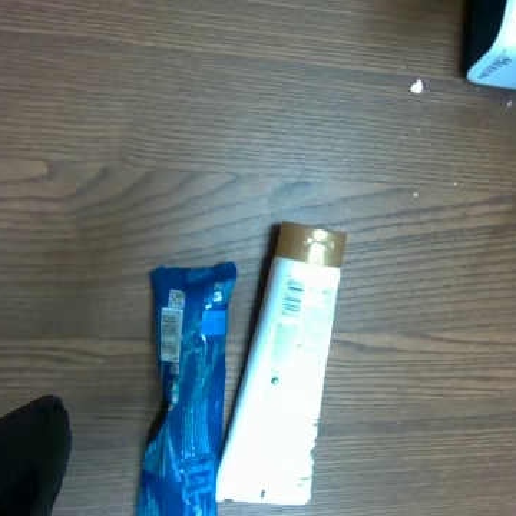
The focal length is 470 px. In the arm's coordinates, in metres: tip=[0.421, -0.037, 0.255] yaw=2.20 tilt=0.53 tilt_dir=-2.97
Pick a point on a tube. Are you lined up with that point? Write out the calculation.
Tube: pixel (265, 466)
Spot straight below the gripper: (221, 311)
Gap right in the image ~ 0.035 m
Gap up in the image ~ -0.117 m
Image right, in the arm's axes = (cos(yaw), sin(yaw)) = (cos(2.20), sin(2.20)) = (-0.589, 0.808)
Image up, in the arm's axes = (-sin(yaw), cos(yaw)) = (-0.808, -0.589)
Move = gap right * image right + gap up * image up = 0.035 * (-0.589, 0.808) + (-0.117) * (-0.808, -0.589) = (0.074, 0.097) m
Target = tip + move = (0.421, -0.037) + (0.074, 0.097) = (0.495, 0.060) m
Distance to move = sqrt(0.074**2 + 0.097**2) = 0.122 m
Lined up (within 0.02 m)? 0.122 >= 0.02, so no
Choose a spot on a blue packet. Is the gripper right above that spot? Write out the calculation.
Blue packet: pixel (192, 291)
Spot straight below the gripper: (221, 311)
Gap right in the image ~ -0.019 m
Gap up in the image ~ 0.013 m
Image right, in the arm's axes = (cos(yaw), sin(yaw)) = (cos(2.20), sin(2.20)) = (-0.589, 0.808)
Image up, in the arm's axes = (-sin(yaw), cos(yaw)) = (-0.808, -0.589)
Move = gap right * image right + gap up * image up = -0.019 * (-0.589, 0.808) + 0.013 * (-0.808, -0.589) = (0.001, -0.023) m
Target = tip + move = (0.421, -0.037) + (0.001, -0.023) = (0.422, -0.060) m
Distance to move = sqrt(0.001**2 + (-0.023)**2) = 0.023 m
Lined up (within 0.02 m)? 0.023 >= 0.02, so no
